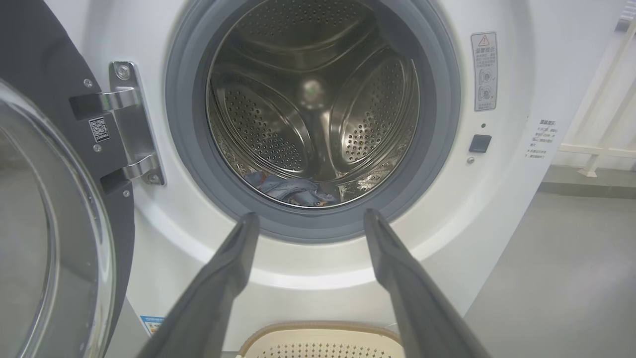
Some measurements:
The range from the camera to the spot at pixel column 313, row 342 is 17.9 inches.
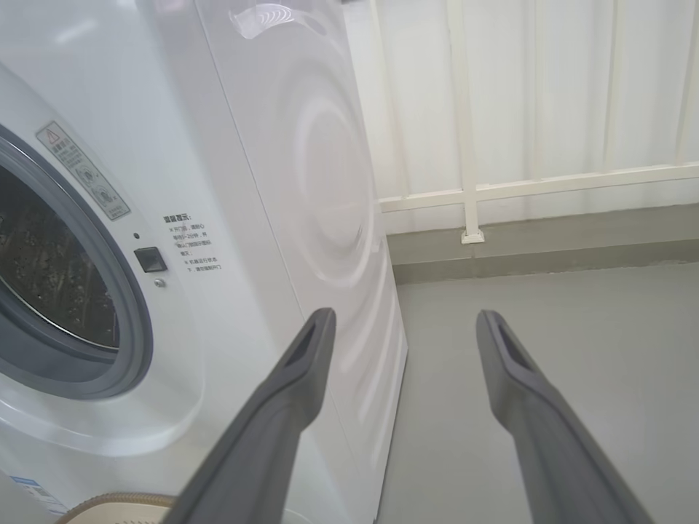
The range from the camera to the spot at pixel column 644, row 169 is 39.0 inches.
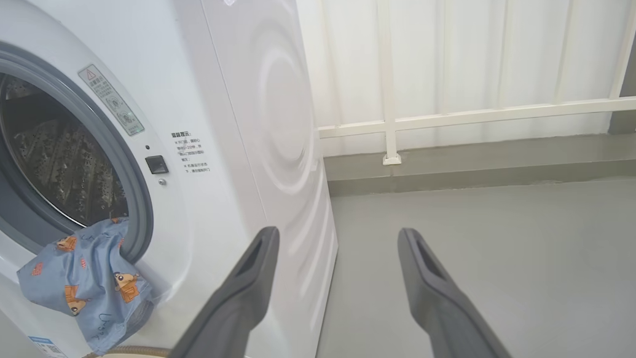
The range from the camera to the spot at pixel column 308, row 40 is 46.4 inches.
